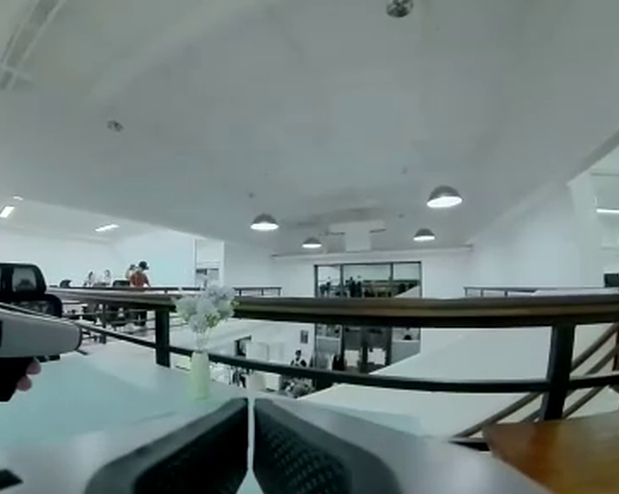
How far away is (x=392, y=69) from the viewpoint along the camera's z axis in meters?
2.638

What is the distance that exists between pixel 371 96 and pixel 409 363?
9.660 ft

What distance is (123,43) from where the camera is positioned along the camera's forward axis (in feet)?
5.681

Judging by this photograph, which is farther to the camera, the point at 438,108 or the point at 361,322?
the point at 438,108

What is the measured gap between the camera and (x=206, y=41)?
202.9cm

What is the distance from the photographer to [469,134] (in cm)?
350.8

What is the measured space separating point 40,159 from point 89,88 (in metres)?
1.022

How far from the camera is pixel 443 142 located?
3750mm

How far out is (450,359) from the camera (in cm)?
168.2

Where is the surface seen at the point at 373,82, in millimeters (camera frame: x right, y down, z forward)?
(803, -1915, 2823)

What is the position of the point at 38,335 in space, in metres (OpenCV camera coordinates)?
(-0.180, 0.058, 0.109)

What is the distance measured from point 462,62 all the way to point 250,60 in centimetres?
229.9

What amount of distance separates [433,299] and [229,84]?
2982mm

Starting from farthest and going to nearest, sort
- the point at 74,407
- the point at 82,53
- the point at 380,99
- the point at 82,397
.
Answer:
1. the point at 380,99
2. the point at 82,53
3. the point at 82,397
4. the point at 74,407

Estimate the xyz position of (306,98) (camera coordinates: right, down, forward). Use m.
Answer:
(0.019, -1.817, 2.975)

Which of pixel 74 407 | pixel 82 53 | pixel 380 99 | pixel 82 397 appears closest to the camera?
pixel 74 407

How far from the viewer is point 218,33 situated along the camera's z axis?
6.517 feet

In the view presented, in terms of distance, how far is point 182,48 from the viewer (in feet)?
6.614

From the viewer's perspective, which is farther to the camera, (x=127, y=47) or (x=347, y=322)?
(x=127, y=47)

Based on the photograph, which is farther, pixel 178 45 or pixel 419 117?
pixel 419 117

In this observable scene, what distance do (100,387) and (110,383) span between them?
0.041m

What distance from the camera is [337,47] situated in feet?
7.745

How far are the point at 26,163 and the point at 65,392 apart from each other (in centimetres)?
312.1
